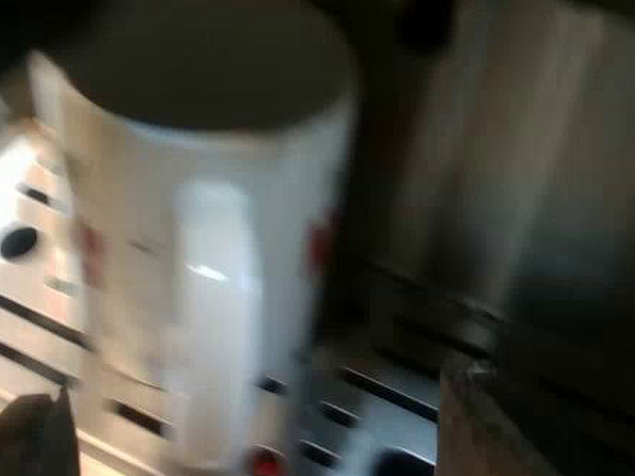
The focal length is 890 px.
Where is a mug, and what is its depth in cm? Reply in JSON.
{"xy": [203, 106], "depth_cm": 21.7}
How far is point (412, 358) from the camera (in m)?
0.297
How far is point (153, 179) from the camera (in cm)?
21.8
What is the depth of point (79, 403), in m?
0.272
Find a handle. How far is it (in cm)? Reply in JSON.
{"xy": [219, 281], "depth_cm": 21.0}
